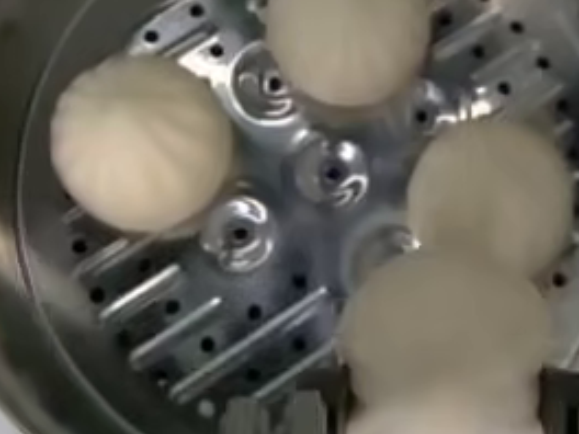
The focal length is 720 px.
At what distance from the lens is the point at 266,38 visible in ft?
1.183

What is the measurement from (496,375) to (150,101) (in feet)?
0.584

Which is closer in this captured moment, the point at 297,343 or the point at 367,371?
the point at 367,371

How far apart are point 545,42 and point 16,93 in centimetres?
25.0

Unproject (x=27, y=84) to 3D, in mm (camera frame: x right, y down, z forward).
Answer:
(-118, -61, 351)

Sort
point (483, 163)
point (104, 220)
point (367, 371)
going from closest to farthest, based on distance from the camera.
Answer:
1. point (367, 371)
2. point (483, 163)
3. point (104, 220)

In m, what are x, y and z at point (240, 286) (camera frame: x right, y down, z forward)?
(-0.021, 0.032, 0.340)

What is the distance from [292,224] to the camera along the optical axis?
343 mm

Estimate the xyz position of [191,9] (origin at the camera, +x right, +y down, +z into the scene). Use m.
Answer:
(-0.047, -0.102, 0.366)

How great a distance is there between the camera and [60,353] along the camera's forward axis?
0.333m

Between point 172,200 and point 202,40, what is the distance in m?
0.093

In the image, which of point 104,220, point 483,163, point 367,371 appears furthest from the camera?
point 104,220

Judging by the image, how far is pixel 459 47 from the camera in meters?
0.350

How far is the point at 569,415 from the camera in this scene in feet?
0.631

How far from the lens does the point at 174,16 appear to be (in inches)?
14.40

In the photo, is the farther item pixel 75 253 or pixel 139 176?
pixel 75 253

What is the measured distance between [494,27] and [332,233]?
133mm

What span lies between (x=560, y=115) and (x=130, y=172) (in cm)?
20.3

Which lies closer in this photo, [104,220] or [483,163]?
[483,163]

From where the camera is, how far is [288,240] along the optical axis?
34.2 centimetres

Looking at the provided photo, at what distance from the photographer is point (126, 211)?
317mm

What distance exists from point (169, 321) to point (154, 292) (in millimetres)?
15

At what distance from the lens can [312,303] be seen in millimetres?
336
